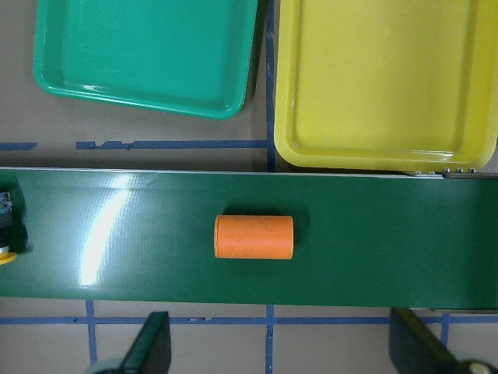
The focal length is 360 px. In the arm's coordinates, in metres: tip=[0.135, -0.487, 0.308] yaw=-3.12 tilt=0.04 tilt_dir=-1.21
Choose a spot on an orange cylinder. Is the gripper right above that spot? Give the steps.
Orange cylinder: pixel (243, 237)
Spot straight below the gripper: (266, 229)
Gap right in the picture ≈ -0.024 m
Gap up in the picture ≈ -0.006 m
Picture right, in the arm's axes = (cos(yaw), sin(yaw)) = (cos(-3.12), sin(-3.12)) = (-1.000, -0.022)
Picture up, in the arm's axes = (-sin(yaw), cos(yaw)) = (0.022, -1.000)
Move = gap right × picture right + gap up × picture up = -0.024 × (-1.000, -0.022) + (-0.006) × (0.022, -1.000) = (0.024, 0.007) m
Goal = tip + move = (0.135, -0.487) + (0.024, 0.007) = (0.159, -0.480) m
Distance to move = √(0.024² + 0.007²) = 0.025 m
Lined up (within 0.02 m)? 0.025 ≥ 0.02, so no
